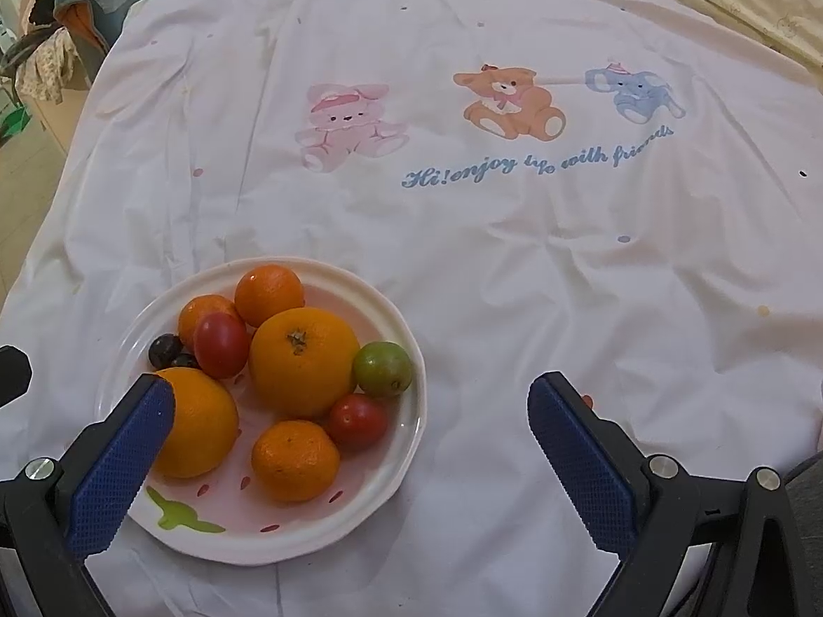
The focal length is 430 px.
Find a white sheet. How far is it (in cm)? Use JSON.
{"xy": [692, 279], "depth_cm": 24.2}
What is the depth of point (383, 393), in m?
0.215
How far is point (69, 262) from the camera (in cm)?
30.6
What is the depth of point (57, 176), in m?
1.433
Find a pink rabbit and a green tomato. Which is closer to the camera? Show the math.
Pink rabbit: pixel (346, 115), depth ~ 43.8 cm
Green tomato: pixel (381, 365), depth ~ 21.6 cm
Depths: 21.6 < 43.8
Closer to the camera: green tomato
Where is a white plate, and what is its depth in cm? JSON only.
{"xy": [261, 533], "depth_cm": 18.0}
